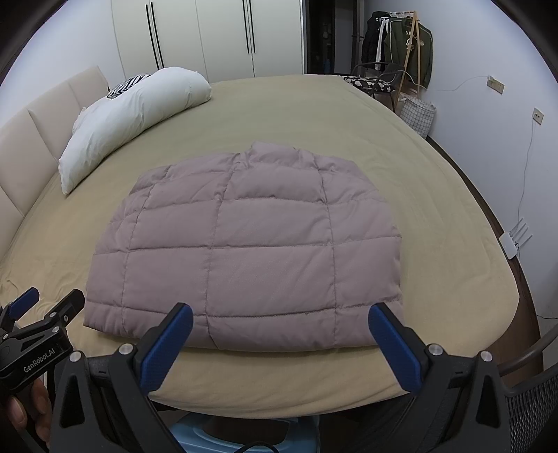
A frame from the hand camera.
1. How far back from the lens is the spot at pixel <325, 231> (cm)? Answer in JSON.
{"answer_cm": 29.0}
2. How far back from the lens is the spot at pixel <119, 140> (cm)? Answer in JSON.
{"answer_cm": 63.6}
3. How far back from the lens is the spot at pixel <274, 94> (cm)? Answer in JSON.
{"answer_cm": 84.6}
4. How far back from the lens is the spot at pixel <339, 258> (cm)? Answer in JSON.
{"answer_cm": 26.4}
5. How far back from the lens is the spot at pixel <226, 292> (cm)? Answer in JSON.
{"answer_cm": 24.5}
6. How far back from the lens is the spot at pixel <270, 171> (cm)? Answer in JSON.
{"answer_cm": 34.6}
